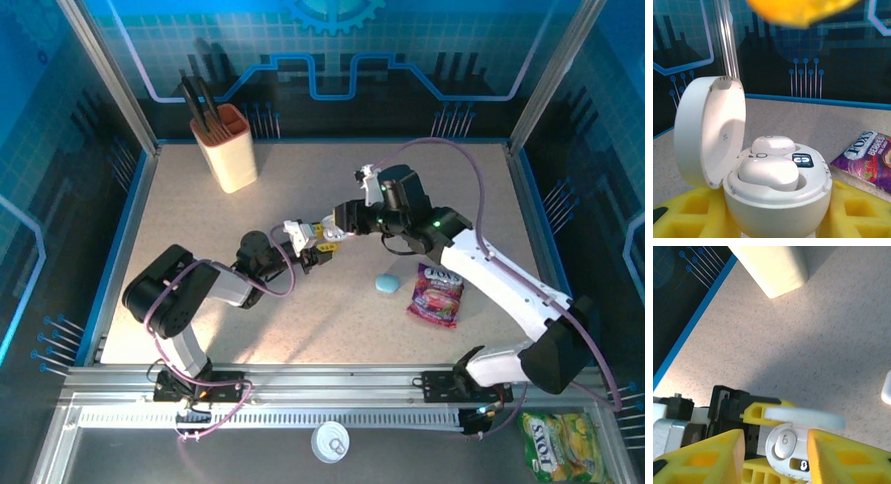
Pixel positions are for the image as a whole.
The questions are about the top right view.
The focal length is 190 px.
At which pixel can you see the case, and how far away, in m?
[777, 201], 0.054 m

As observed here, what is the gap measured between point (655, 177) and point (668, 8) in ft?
1.523

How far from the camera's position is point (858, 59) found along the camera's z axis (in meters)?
0.597

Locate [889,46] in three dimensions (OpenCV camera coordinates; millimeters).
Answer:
(342, -211, 548)

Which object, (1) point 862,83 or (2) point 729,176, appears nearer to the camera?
(2) point 729,176

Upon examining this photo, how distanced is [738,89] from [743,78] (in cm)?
74.3

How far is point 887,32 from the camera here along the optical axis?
53.7 cm

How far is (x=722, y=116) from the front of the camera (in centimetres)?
8.7

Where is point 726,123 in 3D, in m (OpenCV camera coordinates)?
(-0.021, 0.002, 0.090)

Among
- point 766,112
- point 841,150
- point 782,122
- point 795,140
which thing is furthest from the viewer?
point 766,112

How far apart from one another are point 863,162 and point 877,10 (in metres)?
0.457

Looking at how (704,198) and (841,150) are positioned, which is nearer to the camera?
(704,198)

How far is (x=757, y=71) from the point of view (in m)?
0.770

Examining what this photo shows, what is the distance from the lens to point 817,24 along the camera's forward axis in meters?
0.608

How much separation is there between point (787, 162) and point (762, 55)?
71.4 centimetres

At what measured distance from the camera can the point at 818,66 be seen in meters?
0.659

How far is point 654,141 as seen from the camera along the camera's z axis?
497mm

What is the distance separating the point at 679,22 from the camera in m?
0.580
